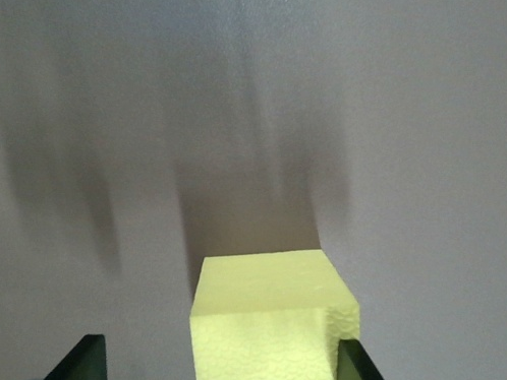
### Should the TCP slide left or right to align with the yellow block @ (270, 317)? Format: JSON
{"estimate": "right"}

### I want to know how far the yellow block is from the camera. I need it in inches. Format: JSON
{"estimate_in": 5.3}

### Relative to the claw's center line in the wrist camera, how far up or down is the yellow block? I need it in inches. Format: JSON Positive means down.
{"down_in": -1.1}

